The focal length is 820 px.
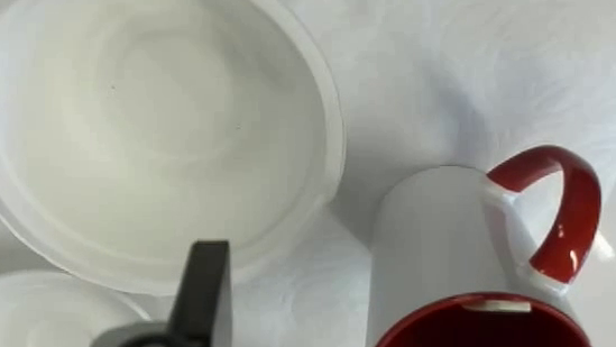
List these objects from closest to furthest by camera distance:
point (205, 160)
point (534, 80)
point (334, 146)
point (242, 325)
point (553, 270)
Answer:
point (553, 270)
point (334, 146)
point (534, 80)
point (205, 160)
point (242, 325)

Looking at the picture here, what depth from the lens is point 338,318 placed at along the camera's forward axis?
0.435m

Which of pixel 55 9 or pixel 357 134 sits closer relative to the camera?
pixel 55 9

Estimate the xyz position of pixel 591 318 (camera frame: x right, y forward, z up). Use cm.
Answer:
(14.9, 43.3, -7.6)

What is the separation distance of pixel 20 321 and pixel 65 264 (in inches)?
3.71

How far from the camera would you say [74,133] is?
37.4cm

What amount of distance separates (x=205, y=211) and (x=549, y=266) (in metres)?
0.159

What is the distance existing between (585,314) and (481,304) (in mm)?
161

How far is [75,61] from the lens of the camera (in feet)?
1.185

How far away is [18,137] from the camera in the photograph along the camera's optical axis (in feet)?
1.135

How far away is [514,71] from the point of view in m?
0.362

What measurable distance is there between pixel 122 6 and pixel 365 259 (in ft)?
0.560

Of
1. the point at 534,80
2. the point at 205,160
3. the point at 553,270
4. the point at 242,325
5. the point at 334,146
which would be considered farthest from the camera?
the point at 242,325

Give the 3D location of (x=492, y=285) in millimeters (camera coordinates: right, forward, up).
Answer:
(66, 297, -40)

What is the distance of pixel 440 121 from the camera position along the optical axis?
1.233 feet

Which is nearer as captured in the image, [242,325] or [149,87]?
[149,87]

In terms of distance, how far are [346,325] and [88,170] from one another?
15.8 centimetres

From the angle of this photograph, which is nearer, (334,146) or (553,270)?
(553,270)

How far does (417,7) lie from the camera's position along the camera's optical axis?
0.349 meters

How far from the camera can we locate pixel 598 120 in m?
0.373

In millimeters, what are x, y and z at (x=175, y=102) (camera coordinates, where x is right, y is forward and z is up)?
(-60, 375, 32)

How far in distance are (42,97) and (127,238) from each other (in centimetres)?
7.3

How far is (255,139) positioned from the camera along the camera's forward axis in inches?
14.88
